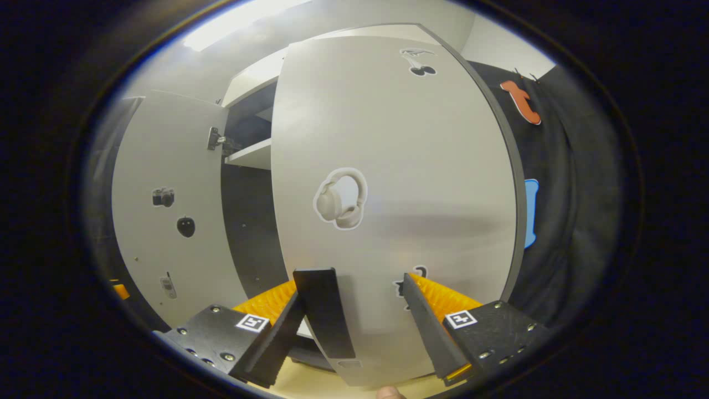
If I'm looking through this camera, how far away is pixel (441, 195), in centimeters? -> Its depth is about 14.3 cm.
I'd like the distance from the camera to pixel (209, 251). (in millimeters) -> Roughly 265 mm.
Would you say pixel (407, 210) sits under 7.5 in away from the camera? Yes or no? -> Yes.
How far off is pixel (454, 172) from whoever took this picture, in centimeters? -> 14.2 cm, roughly.
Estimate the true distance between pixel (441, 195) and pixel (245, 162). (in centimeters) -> Best guess: 42.3 cm.
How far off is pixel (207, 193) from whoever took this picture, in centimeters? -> 28.7 cm from the camera.
